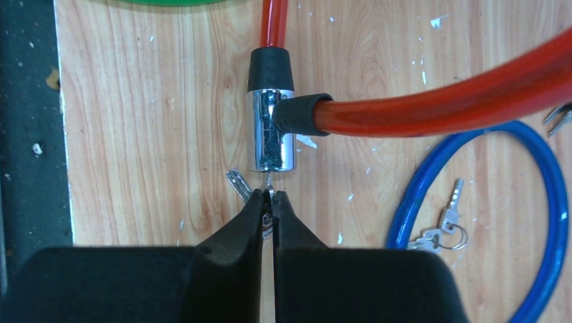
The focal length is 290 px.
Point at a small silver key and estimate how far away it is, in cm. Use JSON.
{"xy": [449, 214], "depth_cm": 20.5}
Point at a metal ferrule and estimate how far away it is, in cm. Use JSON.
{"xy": [270, 142], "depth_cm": 13.3}
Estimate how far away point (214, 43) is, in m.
0.150
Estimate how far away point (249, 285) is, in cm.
6.6
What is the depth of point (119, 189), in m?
0.135
